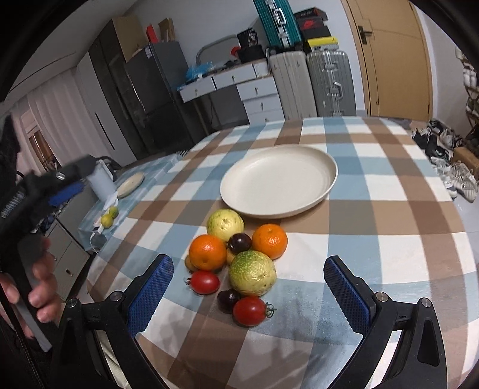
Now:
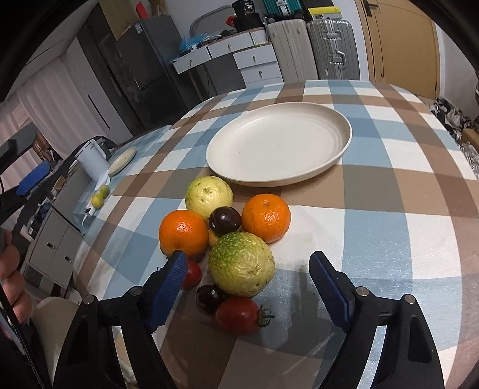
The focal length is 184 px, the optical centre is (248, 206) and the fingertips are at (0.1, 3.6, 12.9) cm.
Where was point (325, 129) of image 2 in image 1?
[317, 170]
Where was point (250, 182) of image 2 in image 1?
[257, 215]
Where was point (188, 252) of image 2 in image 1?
[212, 266]
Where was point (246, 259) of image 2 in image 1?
[257, 268]
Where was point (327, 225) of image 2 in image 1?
[315, 246]
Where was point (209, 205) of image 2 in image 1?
[227, 231]
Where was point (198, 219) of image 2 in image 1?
[219, 242]
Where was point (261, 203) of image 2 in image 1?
[266, 230]
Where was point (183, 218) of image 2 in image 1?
[210, 241]
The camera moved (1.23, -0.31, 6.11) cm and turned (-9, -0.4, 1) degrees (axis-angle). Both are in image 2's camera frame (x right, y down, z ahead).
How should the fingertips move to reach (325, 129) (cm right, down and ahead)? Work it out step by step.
Match in image 1: (317, 170)
Lens distortion: too large to triangulate
Depth: about 24.7 cm
Right of the camera: about 11.9 cm
Down from the camera: about -11.9 cm
Offset = (right, down, depth) - fingertips = (11.9, -11.9, 24.7) - (0.1, 3.6, 12.9) = (11.8, -15.5, 11.8) cm
Between the fingers? no
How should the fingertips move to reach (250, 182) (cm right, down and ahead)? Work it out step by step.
Match in image 1: (257, 215)
Lens distortion: small
Corrected for the turn = (257, 215) rotated by (9, 0.4, -1) degrees = (258, 186)
Disparity in x = 258 - 250 = 8 px, too small to triangulate
Depth: about 19.3 cm
Right of the camera = (x - centre x) * depth / focal length = (250 - 248) * 19.3 / 184 = 0.2 cm
Down from the camera = (y - centre y) * depth / focal length = (182 - 206) * 19.3 / 184 = -2.5 cm
Offset = (right, down, depth) - fingertips = (0.2, -2.5, 19.3) - (0.1, 3.6, 12.9) = (0.1, -6.1, 6.4) cm
Between the fingers? no
